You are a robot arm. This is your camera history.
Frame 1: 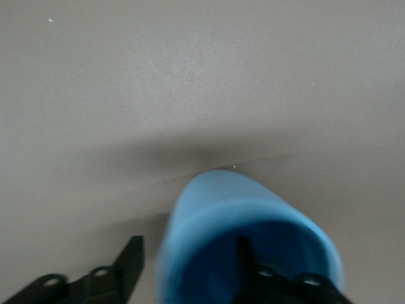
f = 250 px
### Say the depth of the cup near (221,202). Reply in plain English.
It's about 13.8 cm away.

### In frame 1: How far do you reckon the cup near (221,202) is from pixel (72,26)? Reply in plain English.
Estimated: 16.3 cm.

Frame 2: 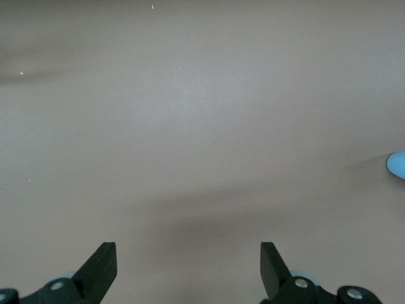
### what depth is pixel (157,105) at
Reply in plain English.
55.7 cm, roughly.

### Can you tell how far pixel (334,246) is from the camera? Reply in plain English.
Somewhere near 59.8 cm.

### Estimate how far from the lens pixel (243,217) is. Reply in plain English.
Looks like 58.8 cm.

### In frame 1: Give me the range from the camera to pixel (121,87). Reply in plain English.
18.5 cm from the camera.

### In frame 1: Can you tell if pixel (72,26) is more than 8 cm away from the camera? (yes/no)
Yes.

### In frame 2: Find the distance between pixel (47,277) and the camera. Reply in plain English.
Roughly 60.2 cm.

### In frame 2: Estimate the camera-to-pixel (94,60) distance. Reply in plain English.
Approximately 54.5 cm.

